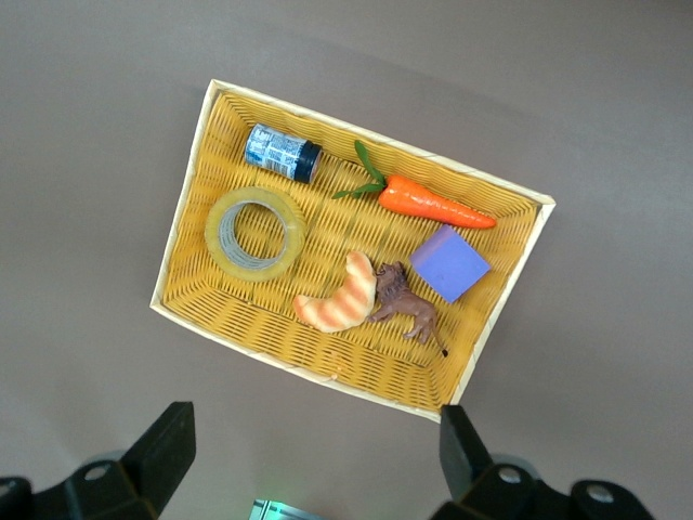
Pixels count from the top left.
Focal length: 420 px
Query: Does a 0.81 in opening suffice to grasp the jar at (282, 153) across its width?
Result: no
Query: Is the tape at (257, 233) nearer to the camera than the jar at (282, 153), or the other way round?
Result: the jar
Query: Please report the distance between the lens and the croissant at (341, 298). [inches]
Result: 20.2 in
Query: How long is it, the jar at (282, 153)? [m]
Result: 0.080 m
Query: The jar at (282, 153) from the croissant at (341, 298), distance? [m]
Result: 0.184 m
